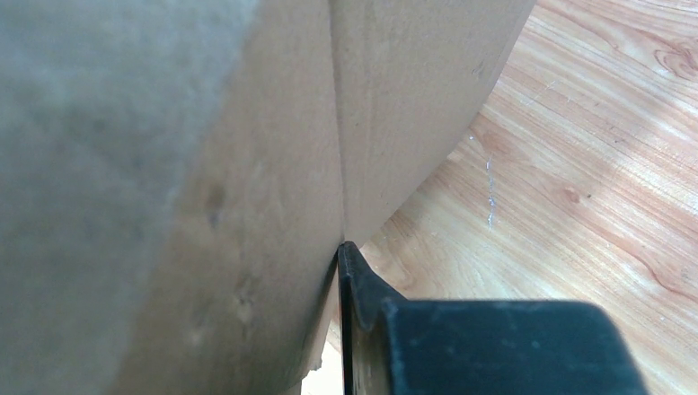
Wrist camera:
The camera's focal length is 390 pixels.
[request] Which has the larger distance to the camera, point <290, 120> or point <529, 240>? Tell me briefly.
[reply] Comparing how far point <290, 120> and point <529, 240> are from the camera, the farther is point <529, 240>.
